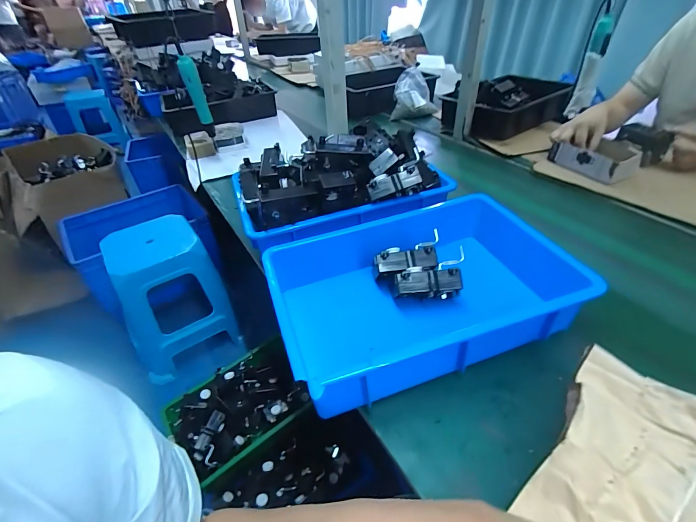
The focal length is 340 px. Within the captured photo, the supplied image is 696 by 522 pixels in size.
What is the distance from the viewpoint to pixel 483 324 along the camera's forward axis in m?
0.409

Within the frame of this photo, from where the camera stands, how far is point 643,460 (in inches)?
12.69

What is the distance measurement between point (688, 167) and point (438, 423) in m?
1.008

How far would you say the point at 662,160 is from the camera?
911 mm

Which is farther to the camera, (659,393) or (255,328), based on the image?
(255,328)

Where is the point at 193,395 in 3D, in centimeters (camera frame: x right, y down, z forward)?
(-46.1, 40.3, 102.1)

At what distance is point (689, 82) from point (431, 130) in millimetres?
752

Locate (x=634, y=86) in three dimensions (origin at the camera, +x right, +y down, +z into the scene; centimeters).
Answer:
(94.4, -57.5, 112.6)

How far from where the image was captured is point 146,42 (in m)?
1.627

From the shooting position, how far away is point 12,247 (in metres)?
1.843

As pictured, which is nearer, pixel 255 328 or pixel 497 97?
pixel 497 97

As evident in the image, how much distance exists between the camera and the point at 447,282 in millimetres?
522

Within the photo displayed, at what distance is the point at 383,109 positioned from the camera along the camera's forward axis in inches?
54.34

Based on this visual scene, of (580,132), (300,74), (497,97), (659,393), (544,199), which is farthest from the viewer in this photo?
(300,74)

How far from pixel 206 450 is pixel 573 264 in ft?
3.137

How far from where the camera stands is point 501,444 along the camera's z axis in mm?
397

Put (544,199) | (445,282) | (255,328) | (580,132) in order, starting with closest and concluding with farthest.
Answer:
(445,282), (544,199), (580,132), (255,328)

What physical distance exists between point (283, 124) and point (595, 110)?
1.035 meters

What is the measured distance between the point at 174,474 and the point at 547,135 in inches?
45.79

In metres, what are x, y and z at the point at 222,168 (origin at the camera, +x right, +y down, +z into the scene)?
(-0.385, -0.285, 1.045)

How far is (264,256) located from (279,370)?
0.586 metres

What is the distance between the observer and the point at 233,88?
1.342 metres

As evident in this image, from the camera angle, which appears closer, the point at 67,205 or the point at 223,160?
the point at 223,160
